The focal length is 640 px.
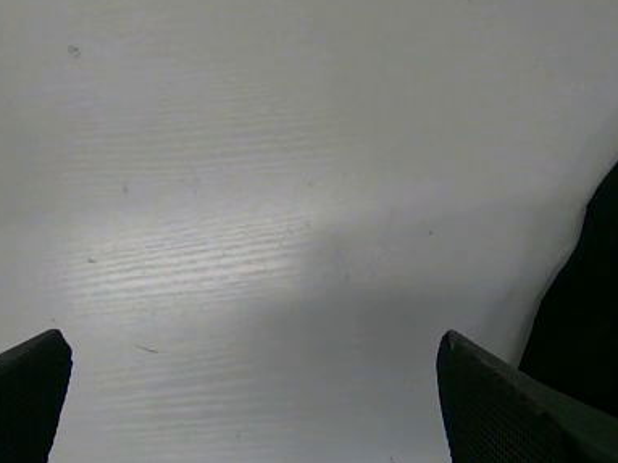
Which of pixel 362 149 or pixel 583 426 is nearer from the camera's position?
pixel 583 426

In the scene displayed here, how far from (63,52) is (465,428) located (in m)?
0.311

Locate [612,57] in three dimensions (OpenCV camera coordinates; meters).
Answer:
(0.159, -0.091, 0.345)

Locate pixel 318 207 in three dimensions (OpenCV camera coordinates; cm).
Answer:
(0.5, -1.3, 34.3)

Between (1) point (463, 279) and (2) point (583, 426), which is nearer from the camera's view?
(2) point (583, 426)

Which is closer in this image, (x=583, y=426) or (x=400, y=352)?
(x=583, y=426)

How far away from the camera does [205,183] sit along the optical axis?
0.344 meters

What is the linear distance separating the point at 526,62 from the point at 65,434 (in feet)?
1.055

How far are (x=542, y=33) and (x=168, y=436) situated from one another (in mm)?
295

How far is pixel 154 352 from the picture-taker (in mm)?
340

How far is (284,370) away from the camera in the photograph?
33.9 centimetres

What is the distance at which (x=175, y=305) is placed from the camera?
0.342 meters

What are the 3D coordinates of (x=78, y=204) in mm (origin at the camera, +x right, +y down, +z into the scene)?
(-127, -15, 345)

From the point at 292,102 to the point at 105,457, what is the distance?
0.220 meters

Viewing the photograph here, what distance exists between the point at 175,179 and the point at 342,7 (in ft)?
0.424

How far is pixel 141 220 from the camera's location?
13.54 inches

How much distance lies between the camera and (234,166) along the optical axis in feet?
1.131

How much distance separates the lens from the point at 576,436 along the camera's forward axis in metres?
0.085

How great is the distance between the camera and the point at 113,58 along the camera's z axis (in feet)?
1.142

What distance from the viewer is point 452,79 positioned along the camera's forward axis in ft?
1.135

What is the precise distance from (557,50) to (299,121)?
14.1 centimetres
